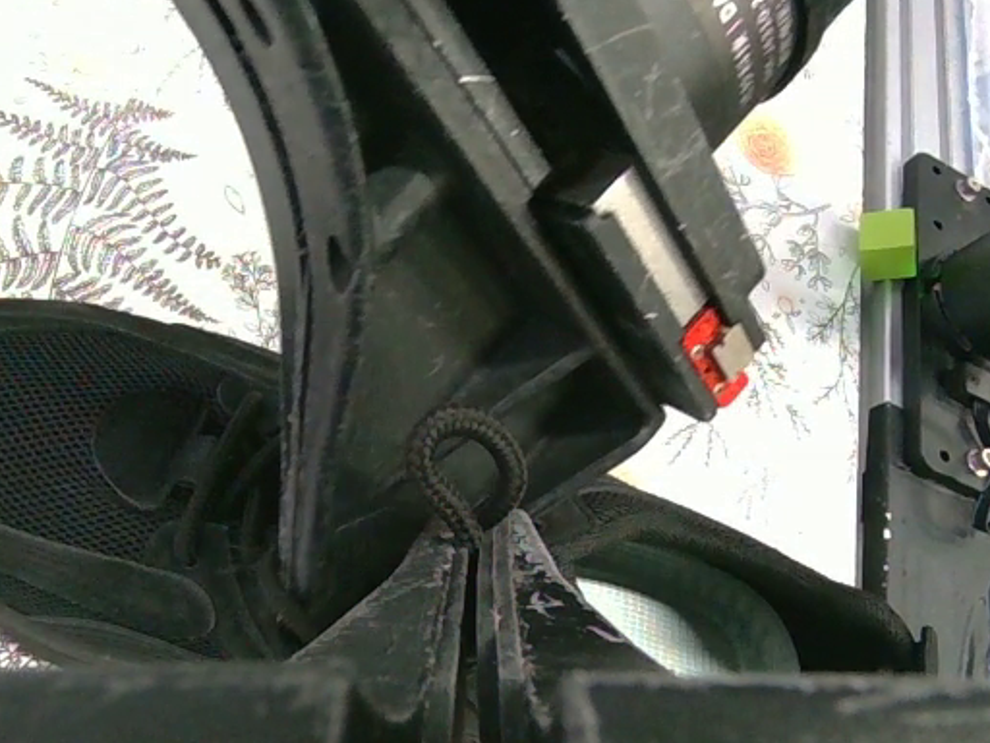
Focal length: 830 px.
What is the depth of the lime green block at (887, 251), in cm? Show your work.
Actual size: about 3.4 cm
Edge pixels: (887, 211), (887, 279)
Apparent size = 279 - 211 = 68 px
Depth = focal length * actual size / apparent size = 830 * 3.4 / 68 = 41.5 cm
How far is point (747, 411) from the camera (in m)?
0.362
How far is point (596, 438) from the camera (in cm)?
15.2
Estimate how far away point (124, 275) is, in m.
0.278
